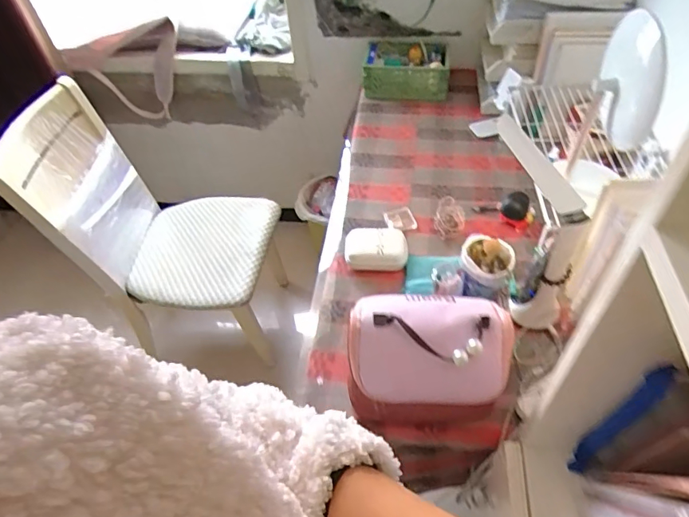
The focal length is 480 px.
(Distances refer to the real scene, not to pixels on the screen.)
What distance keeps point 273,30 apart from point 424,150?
2.306 feet

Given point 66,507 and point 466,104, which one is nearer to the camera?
point 66,507

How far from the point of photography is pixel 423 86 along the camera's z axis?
138.7 centimetres

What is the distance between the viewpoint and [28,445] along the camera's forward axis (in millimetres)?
190

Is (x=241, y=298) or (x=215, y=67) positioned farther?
(x=215, y=67)

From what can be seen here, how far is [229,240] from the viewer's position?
4.834 ft

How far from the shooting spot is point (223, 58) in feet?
5.22

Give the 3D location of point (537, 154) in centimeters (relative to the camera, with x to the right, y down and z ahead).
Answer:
(34.7, -18.7, 83.9)

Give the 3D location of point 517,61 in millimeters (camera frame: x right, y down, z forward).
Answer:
(461, -523, 1241)

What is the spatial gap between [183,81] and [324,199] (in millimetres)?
618

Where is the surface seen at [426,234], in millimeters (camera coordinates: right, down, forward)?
(184, -55, 1058)

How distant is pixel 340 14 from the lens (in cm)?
149.2

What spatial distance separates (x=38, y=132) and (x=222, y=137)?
707 mm

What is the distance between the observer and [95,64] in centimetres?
152.2

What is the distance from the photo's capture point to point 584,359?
627mm

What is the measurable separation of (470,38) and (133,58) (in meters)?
1.04

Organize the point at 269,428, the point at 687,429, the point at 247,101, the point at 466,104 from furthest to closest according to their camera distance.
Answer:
the point at 247,101 → the point at 466,104 → the point at 687,429 → the point at 269,428

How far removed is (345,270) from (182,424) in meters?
0.78

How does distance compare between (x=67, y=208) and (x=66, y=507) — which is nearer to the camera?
(x=66, y=507)

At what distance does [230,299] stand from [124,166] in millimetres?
522

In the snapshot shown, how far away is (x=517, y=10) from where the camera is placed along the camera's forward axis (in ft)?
3.66

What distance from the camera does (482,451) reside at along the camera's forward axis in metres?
0.84

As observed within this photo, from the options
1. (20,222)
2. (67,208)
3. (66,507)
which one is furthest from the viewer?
(20,222)
